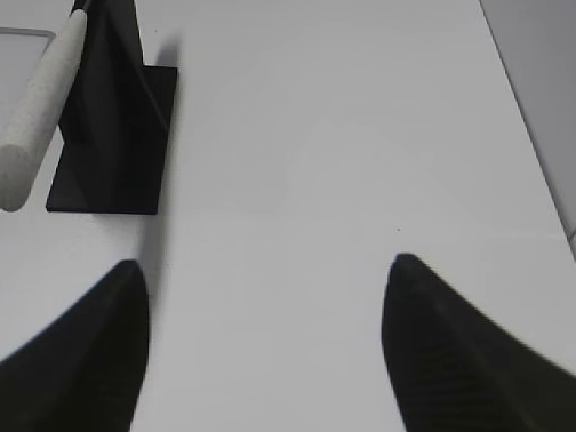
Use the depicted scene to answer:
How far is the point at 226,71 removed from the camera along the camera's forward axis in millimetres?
496

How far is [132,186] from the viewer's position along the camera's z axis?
1.351 feet

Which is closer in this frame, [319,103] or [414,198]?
[414,198]

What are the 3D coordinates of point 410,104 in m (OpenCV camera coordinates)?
(0.108, -0.098, 0.491)

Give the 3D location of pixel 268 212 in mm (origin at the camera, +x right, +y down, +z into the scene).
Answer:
(-15, -3, 415)

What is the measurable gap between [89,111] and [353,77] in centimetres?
25.8

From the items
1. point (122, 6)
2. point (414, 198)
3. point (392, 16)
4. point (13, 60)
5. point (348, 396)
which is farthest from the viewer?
point (392, 16)

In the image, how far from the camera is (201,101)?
47.3 cm

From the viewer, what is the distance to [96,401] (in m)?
0.087

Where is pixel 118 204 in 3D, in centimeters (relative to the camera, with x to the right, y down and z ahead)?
(-12.3, -0.9, 40.4)

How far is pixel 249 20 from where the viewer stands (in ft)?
1.768

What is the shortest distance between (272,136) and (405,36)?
0.190 metres

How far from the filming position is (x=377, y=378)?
353 millimetres

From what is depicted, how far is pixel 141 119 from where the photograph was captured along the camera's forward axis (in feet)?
1.416

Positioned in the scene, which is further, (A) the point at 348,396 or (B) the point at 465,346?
(A) the point at 348,396

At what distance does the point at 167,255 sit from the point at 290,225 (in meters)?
0.091

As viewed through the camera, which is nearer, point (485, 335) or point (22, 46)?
point (485, 335)

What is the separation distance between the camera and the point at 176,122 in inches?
18.00

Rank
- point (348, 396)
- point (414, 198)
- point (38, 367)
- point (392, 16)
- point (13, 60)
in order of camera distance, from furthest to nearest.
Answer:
point (392, 16)
point (13, 60)
point (414, 198)
point (348, 396)
point (38, 367)

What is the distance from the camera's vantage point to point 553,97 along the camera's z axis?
17.70 inches

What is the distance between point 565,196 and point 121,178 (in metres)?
0.335

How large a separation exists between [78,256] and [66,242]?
15mm

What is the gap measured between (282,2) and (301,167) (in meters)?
0.213
